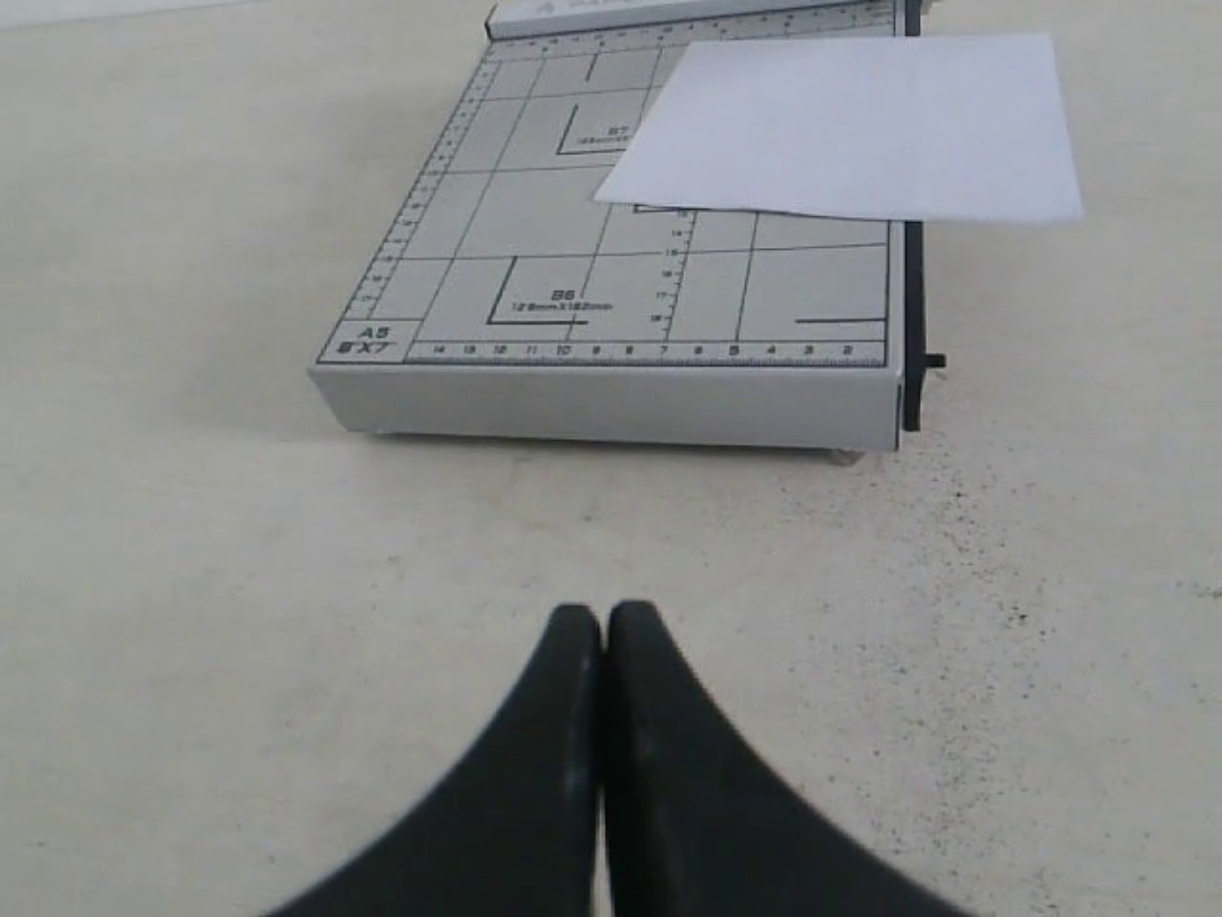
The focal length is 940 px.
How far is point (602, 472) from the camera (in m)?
0.290
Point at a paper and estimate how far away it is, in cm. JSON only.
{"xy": [944, 125], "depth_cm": 31.0}
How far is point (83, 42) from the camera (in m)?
0.651
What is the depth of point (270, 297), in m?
0.394
